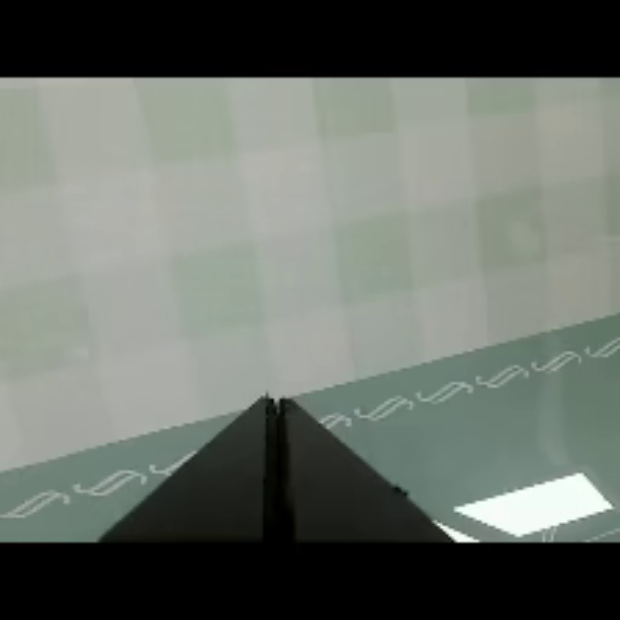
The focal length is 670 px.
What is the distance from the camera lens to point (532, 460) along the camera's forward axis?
0.377m

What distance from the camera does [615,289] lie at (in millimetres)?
374

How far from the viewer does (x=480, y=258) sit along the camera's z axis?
0.345 meters

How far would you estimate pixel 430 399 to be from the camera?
35.1 cm

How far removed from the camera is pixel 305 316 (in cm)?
32.3

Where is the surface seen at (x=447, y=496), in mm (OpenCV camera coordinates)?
(86, 96, 363)

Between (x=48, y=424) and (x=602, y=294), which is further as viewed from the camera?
(x=602, y=294)

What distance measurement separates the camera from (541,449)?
37.7 centimetres

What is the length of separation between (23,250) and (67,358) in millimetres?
50

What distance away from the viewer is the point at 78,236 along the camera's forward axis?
0.939 feet

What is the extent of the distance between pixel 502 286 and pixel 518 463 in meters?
0.102

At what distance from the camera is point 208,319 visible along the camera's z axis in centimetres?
30.9

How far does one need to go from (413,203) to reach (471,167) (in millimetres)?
36

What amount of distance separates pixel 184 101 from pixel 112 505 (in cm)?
18.7

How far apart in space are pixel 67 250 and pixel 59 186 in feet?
0.088

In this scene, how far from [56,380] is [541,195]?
0.849 feet

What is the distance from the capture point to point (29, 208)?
0.278 metres

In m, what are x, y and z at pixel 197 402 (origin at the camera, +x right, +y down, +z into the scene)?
(-0.043, 0.039, 0.314)

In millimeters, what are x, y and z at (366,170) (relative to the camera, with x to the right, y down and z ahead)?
(37, -72, 319)
